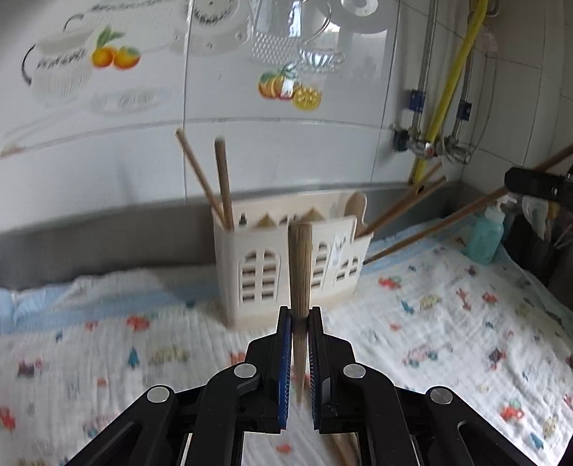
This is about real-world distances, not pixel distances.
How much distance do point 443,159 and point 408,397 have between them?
25.27 inches

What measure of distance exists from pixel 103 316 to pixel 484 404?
0.503m

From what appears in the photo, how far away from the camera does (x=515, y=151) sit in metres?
0.478

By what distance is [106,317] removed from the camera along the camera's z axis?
0.310m

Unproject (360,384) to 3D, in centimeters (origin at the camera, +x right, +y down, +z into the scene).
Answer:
(2.0, 4.2, 6.8)

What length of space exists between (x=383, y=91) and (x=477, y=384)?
0.476 meters

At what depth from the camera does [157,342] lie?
0.295 m

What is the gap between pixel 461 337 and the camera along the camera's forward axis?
33.2cm

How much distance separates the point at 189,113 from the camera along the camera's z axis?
330 mm

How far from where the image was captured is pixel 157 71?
0.930 feet

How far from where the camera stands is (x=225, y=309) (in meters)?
0.332

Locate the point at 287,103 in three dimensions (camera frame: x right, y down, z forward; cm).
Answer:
(0.0, -18.7, 37.8)

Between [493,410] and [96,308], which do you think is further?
[96,308]

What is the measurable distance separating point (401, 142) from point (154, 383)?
54.1cm

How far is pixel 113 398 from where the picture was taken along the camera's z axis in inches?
8.56

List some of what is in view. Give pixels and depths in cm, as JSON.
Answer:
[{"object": "teal bottle", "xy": [486, 233], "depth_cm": 48.9}, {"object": "printed cloth", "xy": [457, 314], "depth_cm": 37.2}, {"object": "pale spoon-like handle", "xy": [354, 205], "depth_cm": 37.2}, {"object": "counter", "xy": [160, 398], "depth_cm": 6.0}, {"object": "cream caddy", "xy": [251, 268], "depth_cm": 28.8}, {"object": "yellow hose", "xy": [462, 62], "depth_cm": 37.3}]

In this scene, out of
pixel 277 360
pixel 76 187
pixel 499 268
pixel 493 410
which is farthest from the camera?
pixel 499 268

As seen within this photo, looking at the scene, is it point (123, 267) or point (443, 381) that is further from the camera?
point (123, 267)
